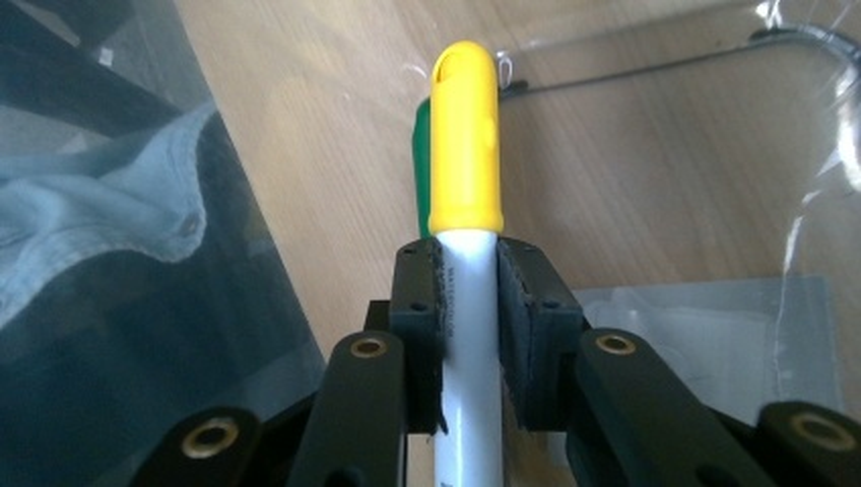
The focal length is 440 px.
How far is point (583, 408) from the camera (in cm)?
7.0
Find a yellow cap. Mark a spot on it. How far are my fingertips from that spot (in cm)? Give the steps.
Where the fingertips would meet: pixel (464, 269), depth ≈ 11.2 cm
Yellow cap: pixel (464, 118), depth ≈ 9.9 cm
Ahead = object depth - fingertip depth = 9.9 - 11.2 = -1.3 cm
Right of the fingertips ≈ -0.1 cm
Down from the fingertips ≈ -3.5 cm
Distance = √(ahead² + right² + down²) = √((-1.3)² + (-0.1)² + (-3.5)²) = 3.7 cm
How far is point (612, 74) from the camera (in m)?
0.127
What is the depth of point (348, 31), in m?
0.158
